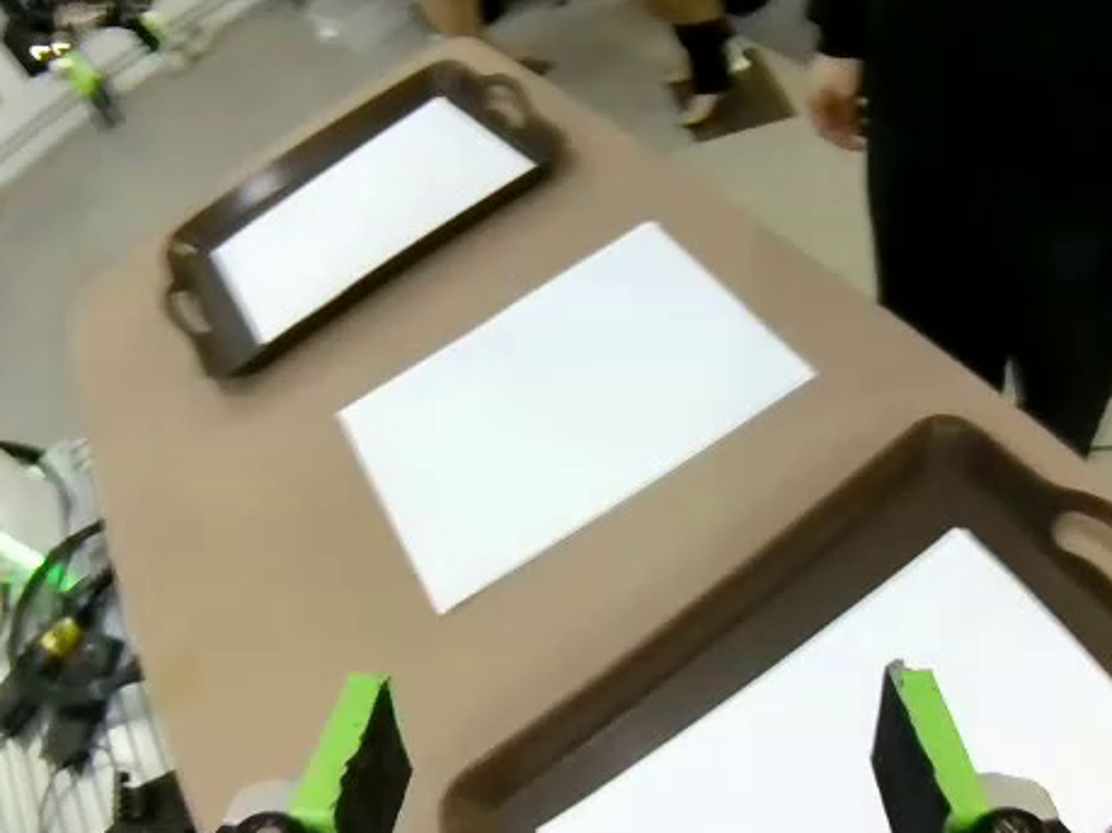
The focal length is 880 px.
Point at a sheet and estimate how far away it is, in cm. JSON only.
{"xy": [633, 362], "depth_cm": 62.7}
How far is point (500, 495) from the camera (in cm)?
58.7
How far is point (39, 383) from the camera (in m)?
2.45
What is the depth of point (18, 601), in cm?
78.4
